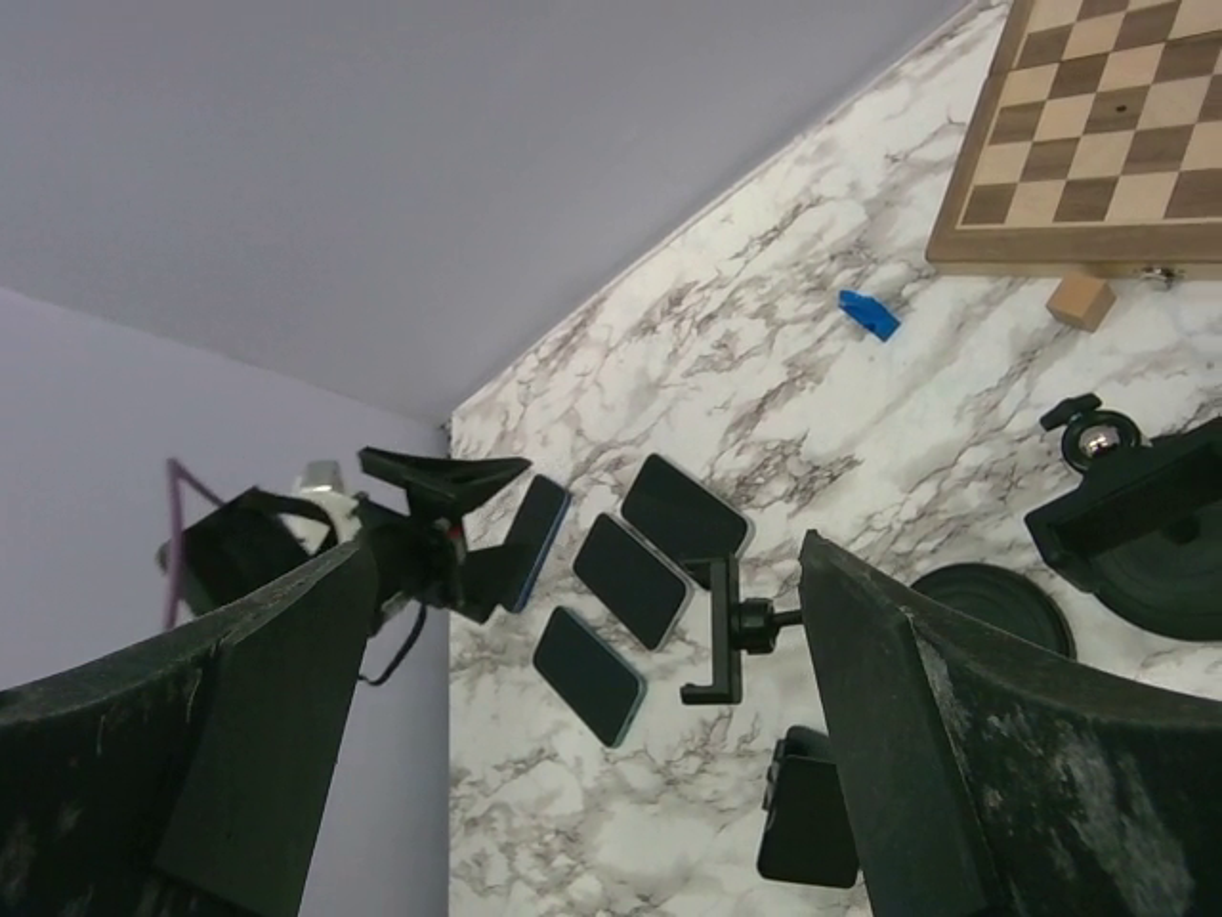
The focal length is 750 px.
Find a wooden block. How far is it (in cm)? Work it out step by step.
Position in the image: (1083, 300)
Endpoints: (1060, 286), (1103, 314)
Size in the image = √((1103 − 1060)² + (314 − 286)²) = 51 px
True size ≈ 3.0 cm
Depth = focal length × true size ÷ size in the image = 750 × 3.0 ÷ 51 = 44.1 cm
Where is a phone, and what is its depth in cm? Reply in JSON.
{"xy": [583, 669], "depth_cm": 70.3}
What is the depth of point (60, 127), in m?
0.625
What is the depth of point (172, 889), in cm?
8.2
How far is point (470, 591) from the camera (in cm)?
56.9
